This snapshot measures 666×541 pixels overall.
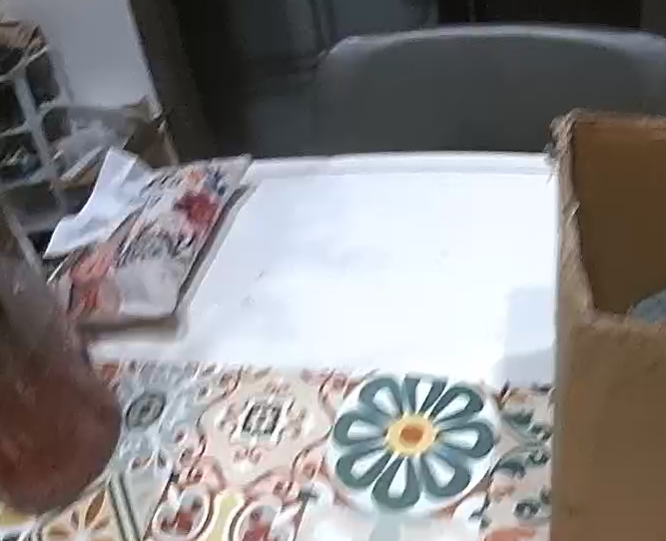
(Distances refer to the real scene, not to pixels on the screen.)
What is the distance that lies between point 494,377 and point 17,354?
11.02 inches

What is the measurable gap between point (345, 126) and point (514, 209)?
0.220 m

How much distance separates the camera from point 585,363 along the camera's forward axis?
0.555 feet

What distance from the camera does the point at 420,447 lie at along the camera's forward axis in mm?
320

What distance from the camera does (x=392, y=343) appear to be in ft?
1.283

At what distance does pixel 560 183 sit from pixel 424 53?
0.413 meters

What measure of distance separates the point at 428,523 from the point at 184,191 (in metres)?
0.362

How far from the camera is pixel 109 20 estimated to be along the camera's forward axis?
4.982 feet

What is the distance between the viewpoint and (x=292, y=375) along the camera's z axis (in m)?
0.389

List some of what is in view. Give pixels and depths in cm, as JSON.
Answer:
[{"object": "flowered pouch", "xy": [154, 245], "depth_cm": 47.5}]

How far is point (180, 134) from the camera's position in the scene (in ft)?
5.616

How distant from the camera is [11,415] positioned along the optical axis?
1.052 ft

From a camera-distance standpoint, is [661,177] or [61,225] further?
[61,225]

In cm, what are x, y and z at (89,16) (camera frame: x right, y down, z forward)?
(-69.8, -73.0, 152.3)

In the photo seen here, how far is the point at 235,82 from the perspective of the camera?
1698 mm

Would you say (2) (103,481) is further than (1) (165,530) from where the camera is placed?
Yes

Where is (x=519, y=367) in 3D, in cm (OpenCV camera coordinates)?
(11.1, 5.7, 35.0)

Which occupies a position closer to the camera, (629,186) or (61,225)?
(629,186)
